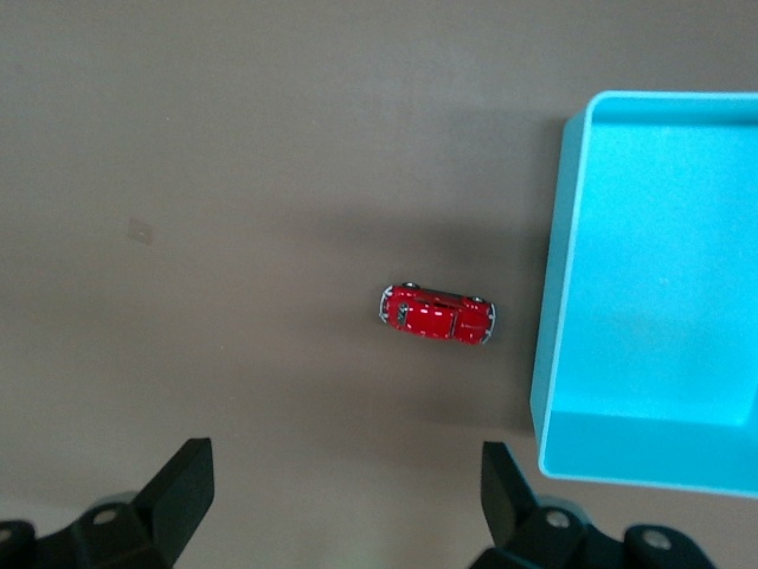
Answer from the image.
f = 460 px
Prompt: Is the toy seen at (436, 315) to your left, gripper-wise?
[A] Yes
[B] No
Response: B

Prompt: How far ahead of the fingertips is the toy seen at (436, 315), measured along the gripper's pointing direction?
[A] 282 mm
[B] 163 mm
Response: A

